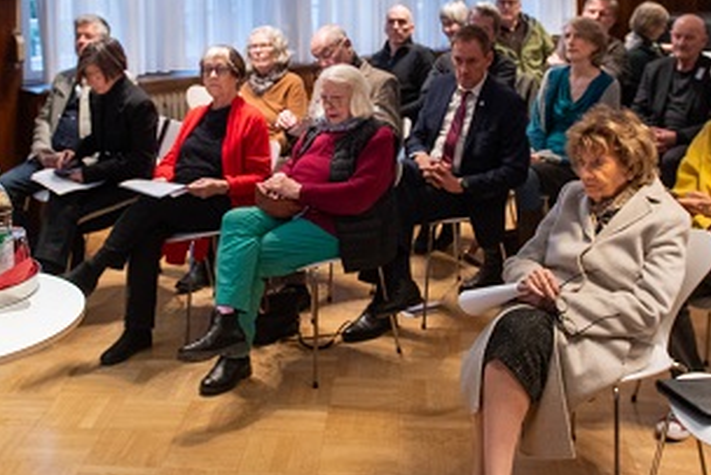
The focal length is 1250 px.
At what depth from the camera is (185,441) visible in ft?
14.1

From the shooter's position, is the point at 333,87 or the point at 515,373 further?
the point at 333,87

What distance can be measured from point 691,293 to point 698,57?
2.49 metres

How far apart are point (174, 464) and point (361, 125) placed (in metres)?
1.53

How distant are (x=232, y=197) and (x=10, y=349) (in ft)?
8.92

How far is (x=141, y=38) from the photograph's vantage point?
732 centimetres

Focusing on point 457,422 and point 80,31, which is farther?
point 80,31

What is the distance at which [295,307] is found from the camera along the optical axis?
536cm

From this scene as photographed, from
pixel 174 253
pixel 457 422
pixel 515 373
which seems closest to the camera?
pixel 515 373

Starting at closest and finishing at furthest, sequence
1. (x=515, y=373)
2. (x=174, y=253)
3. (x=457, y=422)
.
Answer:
(x=515, y=373), (x=457, y=422), (x=174, y=253)

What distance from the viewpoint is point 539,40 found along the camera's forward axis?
8.12m

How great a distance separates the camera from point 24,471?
4.04 metres

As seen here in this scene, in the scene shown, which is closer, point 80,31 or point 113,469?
point 113,469

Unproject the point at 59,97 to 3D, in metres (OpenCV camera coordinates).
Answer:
(-1.49, -0.70, 6.20)

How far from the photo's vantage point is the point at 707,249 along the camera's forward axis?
3703 millimetres

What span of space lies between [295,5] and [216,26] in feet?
2.26

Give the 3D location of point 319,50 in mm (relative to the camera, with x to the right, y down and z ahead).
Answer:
(-200, -1028, 6817)

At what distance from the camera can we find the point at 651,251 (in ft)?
12.0

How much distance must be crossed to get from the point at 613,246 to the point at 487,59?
2064mm

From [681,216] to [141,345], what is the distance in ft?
7.89

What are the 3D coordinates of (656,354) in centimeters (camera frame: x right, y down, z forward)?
(88, 34, 371)

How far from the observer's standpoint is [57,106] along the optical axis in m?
6.20

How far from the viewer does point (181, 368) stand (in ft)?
16.4
